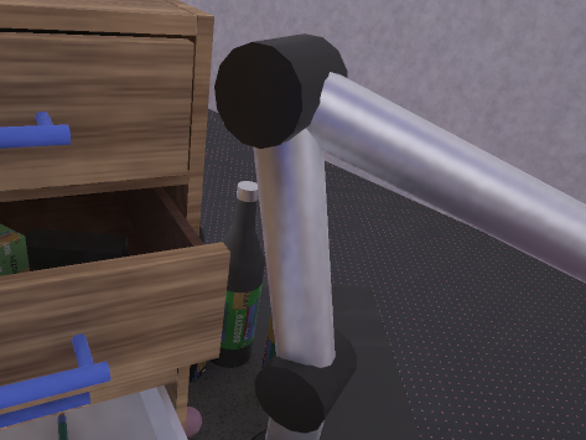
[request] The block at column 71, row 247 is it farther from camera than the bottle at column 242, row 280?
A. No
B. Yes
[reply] A. No
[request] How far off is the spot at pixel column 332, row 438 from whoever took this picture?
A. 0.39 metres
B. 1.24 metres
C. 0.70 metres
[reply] C. 0.70 metres
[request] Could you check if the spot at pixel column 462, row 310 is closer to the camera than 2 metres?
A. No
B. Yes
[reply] A. No
